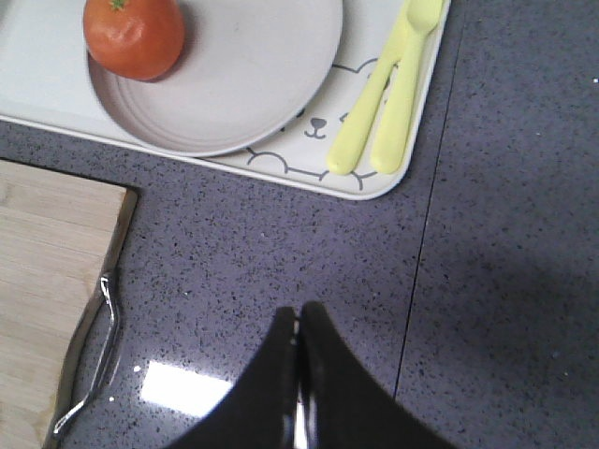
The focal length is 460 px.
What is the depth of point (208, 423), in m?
0.07
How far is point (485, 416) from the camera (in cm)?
28.2
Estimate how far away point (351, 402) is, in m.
0.07
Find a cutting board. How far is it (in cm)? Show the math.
Location: (63, 222)
Endpoints: (68, 175), (68, 410)
Apparent size = 410 − 175 = 235 px
True size ≈ 16.8 cm
Distance from the camera = focal length × true size / apparent size = 460 × 16.8 / 235 = 32.9 cm
